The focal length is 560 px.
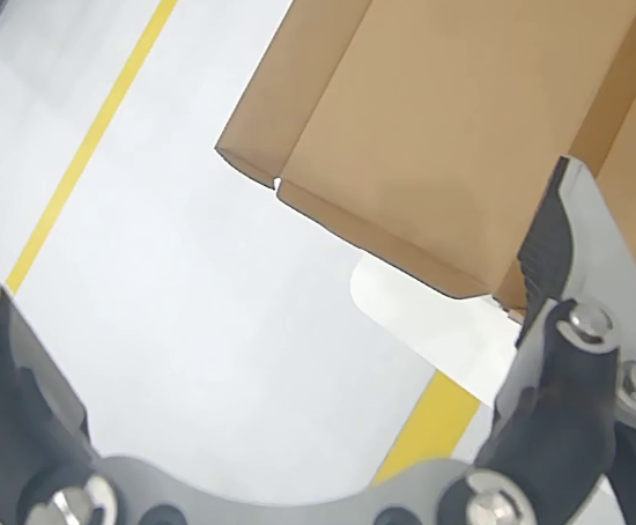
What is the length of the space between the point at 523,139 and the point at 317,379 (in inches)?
34.95

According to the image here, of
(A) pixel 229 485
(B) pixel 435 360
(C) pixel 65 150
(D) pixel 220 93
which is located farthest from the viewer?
(C) pixel 65 150

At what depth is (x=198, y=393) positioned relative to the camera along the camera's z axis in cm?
137.8

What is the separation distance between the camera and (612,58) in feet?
1.37

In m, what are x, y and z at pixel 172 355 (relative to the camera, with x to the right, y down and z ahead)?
(-0.364, 0.230, 1.431)

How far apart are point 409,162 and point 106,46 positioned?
5.541 ft

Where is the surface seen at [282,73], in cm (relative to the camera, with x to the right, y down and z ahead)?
(-2.9, -15.9, 45.2)

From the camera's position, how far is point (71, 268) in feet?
5.54

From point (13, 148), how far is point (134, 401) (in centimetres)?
113.5

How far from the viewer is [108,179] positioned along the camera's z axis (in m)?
1.67

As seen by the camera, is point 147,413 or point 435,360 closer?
point 435,360

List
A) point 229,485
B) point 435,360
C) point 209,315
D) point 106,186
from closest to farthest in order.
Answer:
1. point 435,360
2. point 229,485
3. point 209,315
4. point 106,186

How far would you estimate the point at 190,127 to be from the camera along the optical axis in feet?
5.03

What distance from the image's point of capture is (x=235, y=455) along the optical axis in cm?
130.5

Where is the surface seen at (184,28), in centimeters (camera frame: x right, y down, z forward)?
(-41.7, -72.4, 161.0)

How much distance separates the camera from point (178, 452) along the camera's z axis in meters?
1.38

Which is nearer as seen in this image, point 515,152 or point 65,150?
point 515,152

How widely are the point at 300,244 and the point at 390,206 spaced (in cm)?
84.9

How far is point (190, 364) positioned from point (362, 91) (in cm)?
107.8

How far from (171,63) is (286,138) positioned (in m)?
1.32

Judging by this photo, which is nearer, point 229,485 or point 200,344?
point 229,485

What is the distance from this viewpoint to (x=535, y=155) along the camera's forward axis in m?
0.43

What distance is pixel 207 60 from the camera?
1.54 metres
